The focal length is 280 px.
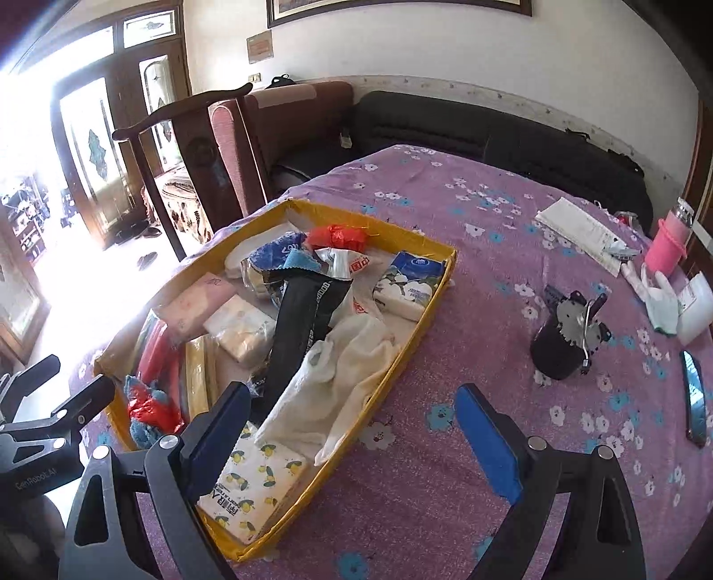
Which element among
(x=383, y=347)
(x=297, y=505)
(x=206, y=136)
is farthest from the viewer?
(x=206, y=136)

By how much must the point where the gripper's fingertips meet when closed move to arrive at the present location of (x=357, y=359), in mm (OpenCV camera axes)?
(2, 0, 63)

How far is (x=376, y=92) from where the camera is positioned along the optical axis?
1.324 meters

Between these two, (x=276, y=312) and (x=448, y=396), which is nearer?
(x=448, y=396)

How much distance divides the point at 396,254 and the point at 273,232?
154 millimetres

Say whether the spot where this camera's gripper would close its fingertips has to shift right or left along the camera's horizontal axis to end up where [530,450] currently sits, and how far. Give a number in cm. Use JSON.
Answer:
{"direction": "right", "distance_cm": 5.3}

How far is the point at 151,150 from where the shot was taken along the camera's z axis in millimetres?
1961

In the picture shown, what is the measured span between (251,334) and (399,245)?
0.598ft

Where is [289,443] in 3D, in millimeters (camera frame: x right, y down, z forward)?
(-41, 88, 158)

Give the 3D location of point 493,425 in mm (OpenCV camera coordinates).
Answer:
(46, 39, 76)

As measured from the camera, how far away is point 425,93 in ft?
4.168

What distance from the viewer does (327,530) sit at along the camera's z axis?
0.136m

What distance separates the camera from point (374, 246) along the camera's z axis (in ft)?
1.020

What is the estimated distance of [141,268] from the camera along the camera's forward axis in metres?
1.591

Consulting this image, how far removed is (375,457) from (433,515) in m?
0.061

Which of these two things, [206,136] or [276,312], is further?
[206,136]

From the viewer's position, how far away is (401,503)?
0.148m

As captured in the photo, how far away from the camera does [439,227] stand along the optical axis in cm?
34.6

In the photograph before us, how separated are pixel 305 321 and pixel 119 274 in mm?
2308

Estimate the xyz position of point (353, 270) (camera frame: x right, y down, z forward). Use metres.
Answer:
(0.001, -0.036, 0.259)

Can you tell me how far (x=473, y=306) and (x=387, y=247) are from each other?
0.116 metres

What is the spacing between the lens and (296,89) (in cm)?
112.9

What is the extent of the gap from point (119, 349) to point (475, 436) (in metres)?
0.301

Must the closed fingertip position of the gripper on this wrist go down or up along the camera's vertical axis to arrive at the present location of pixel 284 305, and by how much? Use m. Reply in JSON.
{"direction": "up", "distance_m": 0.038}

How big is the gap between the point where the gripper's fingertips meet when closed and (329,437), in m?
0.053

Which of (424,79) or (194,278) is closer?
(194,278)

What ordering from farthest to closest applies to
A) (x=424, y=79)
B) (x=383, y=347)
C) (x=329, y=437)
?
1. (x=424, y=79)
2. (x=383, y=347)
3. (x=329, y=437)
